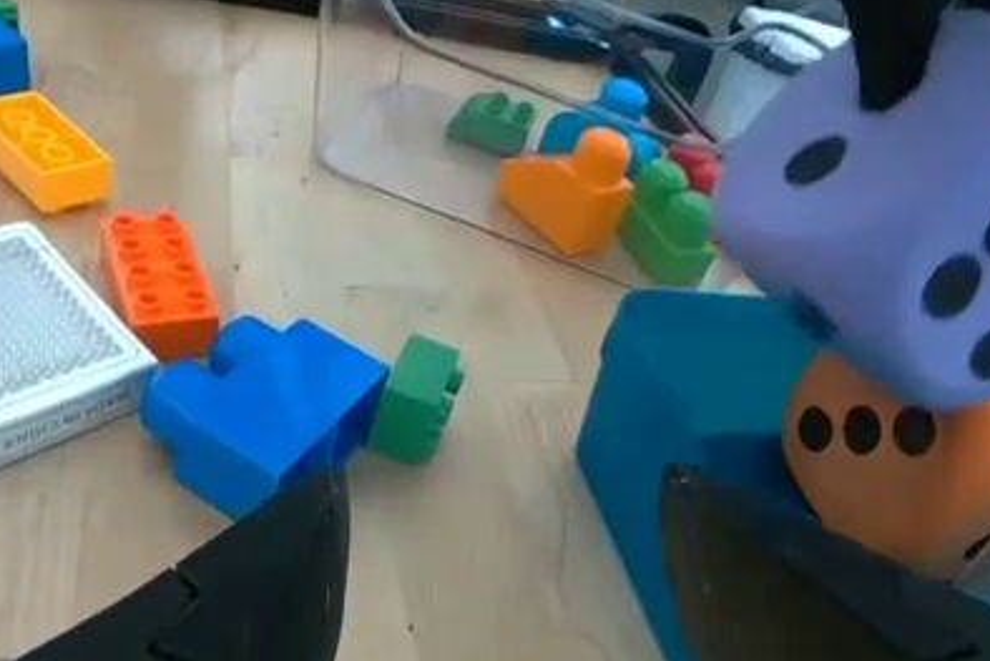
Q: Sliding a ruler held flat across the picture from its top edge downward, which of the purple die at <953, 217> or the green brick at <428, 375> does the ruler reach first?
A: The purple die.
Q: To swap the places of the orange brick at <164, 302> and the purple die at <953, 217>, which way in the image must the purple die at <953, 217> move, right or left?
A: Left.
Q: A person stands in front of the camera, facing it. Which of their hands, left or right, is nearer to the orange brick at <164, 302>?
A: Right.
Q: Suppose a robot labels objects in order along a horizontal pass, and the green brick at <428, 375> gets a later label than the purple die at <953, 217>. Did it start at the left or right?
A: Right.
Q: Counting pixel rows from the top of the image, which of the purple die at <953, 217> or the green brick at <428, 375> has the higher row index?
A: The green brick.
